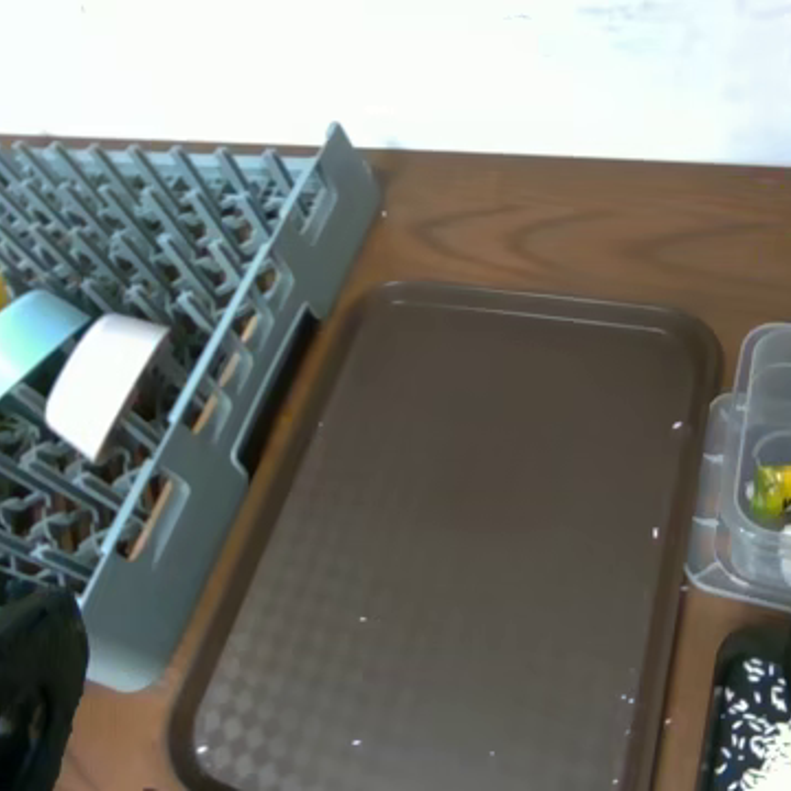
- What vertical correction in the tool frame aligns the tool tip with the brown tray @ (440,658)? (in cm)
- Down 27.1 cm
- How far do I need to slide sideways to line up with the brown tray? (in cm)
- Right 0.7 cm
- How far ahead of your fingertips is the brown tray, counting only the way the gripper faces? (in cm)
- ~27.1 cm
